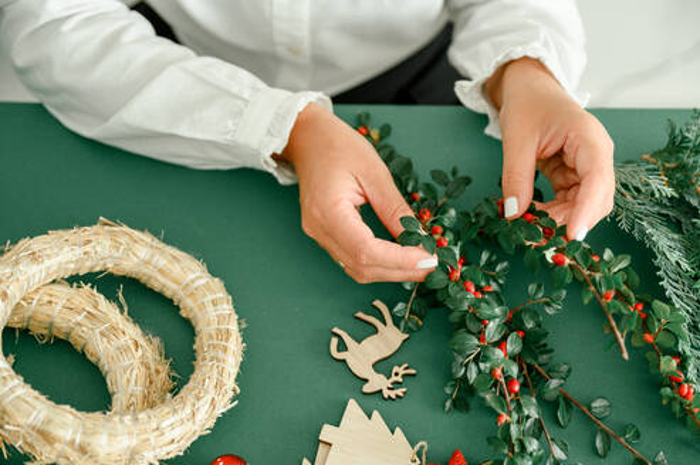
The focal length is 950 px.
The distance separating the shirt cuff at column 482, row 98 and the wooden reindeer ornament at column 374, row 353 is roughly 27.3 cm.
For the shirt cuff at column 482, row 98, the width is 9.9 cm.
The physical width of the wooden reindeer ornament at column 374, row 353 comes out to 7.4 cm.
